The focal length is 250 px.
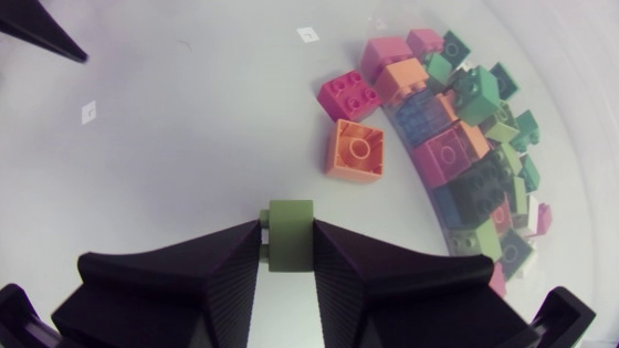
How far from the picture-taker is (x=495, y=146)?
0.322 ft

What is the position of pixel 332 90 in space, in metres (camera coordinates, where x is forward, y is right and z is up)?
(0.160, 0.016, 0.055)

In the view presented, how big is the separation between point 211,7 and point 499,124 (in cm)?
24.6

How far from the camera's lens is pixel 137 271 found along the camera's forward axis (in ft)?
0.117

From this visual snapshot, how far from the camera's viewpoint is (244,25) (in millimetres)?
187

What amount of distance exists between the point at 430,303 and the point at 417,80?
0.437 ft

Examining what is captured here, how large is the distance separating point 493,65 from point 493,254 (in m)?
0.106

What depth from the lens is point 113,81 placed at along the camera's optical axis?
149mm

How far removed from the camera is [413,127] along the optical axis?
15.9cm

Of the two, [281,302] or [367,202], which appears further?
[367,202]

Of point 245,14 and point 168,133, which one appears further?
point 245,14

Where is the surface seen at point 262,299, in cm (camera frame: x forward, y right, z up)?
(13.4, -2.6, -7.5)

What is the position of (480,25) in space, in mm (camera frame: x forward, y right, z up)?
(77, 77, 63)

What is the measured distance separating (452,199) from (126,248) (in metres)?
0.212

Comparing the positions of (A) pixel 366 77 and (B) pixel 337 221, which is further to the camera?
(A) pixel 366 77

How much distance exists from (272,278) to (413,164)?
0.416ft

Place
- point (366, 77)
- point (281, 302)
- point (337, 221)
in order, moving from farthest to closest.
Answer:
1. point (366, 77)
2. point (337, 221)
3. point (281, 302)

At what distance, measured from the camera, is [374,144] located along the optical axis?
15.7 cm

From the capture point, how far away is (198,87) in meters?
0.162

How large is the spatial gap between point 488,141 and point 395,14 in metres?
0.092

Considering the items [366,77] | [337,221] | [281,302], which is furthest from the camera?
[366,77]

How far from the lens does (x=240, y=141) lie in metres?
0.158

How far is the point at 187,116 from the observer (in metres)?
0.155
